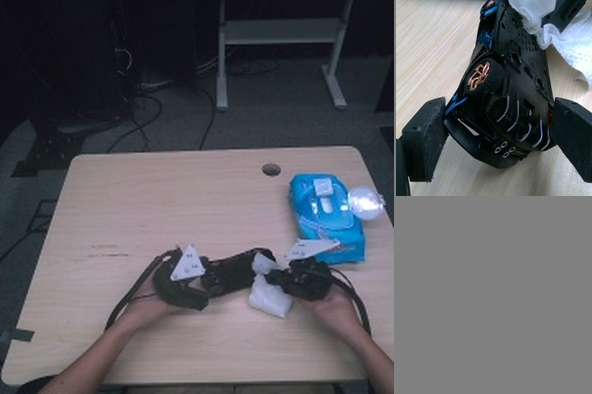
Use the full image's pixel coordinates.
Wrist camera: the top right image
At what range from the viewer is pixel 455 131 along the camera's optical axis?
8.3cm

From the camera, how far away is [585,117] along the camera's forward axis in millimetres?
74

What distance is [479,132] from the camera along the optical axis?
0.084m

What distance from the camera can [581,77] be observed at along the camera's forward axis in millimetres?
166

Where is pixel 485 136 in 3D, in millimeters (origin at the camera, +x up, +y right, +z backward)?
(-18, -4, -84)

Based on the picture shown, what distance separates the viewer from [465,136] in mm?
85

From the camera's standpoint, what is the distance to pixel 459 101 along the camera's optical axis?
0.081 metres

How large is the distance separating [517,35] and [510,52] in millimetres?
24

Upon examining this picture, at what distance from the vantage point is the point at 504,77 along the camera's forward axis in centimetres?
8.3

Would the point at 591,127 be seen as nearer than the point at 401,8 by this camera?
Yes

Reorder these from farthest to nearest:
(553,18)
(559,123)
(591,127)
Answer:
(553,18) > (559,123) > (591,127)

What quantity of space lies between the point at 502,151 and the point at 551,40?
0.109 metres

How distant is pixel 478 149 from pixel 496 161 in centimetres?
1.4

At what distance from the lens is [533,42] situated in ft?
0.451

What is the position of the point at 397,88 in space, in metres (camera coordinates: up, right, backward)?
(0.010, -0.103, -0.183)

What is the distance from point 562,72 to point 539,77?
2.82 inches

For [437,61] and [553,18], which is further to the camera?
[437,61]
